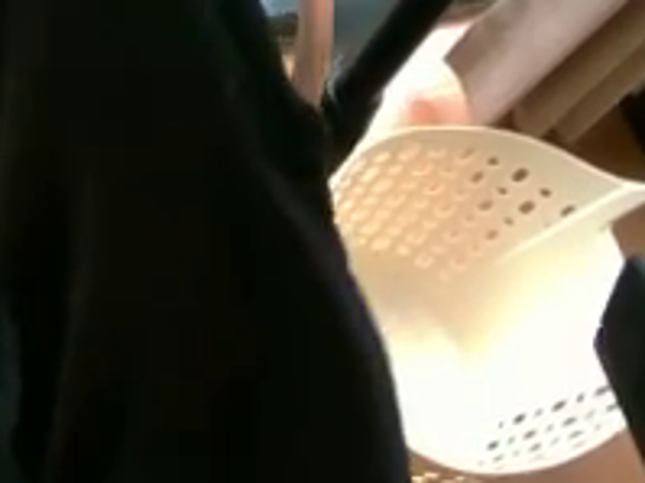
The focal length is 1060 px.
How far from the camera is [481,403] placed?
4.342 feet

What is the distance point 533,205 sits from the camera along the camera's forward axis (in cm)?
123.8

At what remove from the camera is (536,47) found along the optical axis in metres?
1.388

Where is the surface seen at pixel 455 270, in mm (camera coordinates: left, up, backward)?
(-157, -39, -1338)

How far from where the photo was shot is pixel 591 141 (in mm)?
1638

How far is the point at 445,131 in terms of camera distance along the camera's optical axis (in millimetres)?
1146

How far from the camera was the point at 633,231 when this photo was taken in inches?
48.16

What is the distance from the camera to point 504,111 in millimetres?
1486

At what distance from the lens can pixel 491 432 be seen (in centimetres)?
127.8

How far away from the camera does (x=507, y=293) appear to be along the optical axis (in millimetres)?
1316
